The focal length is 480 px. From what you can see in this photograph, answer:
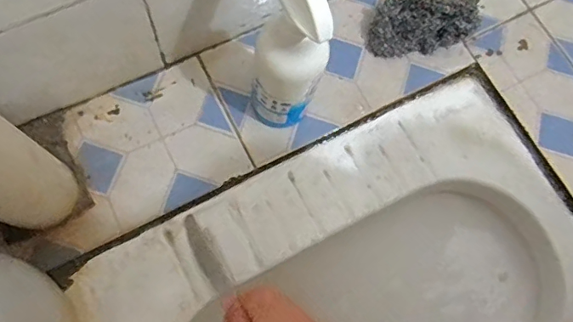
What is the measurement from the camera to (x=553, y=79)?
577 millimetres

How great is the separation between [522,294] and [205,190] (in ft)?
1.24

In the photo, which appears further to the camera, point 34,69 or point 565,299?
point 565,299

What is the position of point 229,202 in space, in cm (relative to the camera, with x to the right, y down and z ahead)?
(-6.0, 4.4, 51.2)

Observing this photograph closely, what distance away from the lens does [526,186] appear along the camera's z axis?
0.54 metres

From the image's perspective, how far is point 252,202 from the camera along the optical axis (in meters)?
0.51

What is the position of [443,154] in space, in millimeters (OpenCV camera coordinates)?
(177, -8, 550)

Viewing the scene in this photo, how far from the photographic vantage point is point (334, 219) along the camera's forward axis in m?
0.52

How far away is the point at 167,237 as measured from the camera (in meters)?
0.50

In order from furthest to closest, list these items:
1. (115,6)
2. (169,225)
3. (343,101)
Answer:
(343,101)
(169,225)
(115,6)

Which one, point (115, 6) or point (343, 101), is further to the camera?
point (343, 101)

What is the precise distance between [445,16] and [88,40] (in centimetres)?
37.8

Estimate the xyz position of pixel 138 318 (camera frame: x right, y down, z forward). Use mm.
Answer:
(-144, 152, 474)

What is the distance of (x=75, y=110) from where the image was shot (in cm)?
51.8

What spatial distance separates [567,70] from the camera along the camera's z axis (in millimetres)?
582

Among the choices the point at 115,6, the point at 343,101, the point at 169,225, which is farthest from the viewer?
the point at 343,101

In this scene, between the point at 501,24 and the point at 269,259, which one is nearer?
the point at 269,259

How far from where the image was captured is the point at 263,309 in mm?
419

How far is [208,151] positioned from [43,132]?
17.4 cm

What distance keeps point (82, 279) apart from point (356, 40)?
39.6 centimetres

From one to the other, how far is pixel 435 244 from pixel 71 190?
41.6 cm

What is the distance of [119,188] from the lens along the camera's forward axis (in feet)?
1.65

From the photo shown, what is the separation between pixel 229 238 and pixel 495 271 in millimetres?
314
